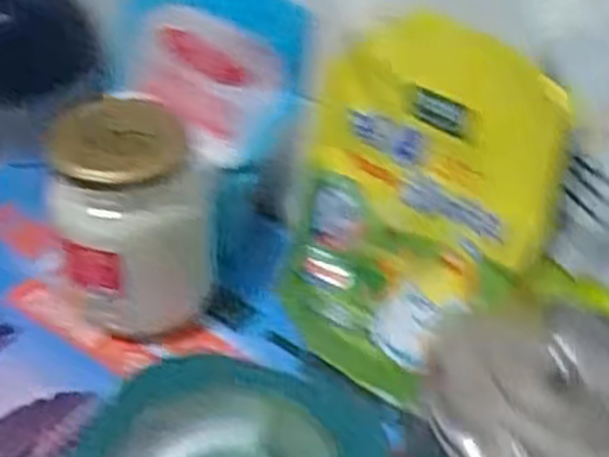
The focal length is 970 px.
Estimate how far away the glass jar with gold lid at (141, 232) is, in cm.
52.7
